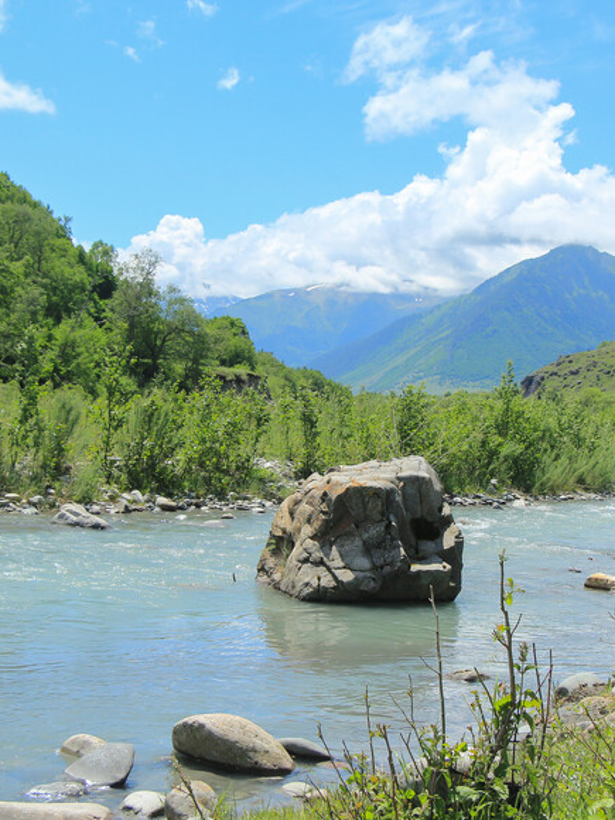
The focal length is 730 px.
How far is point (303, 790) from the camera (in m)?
4.78
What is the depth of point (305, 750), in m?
5.32
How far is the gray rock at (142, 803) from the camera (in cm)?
446.1
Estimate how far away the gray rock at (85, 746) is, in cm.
534.0
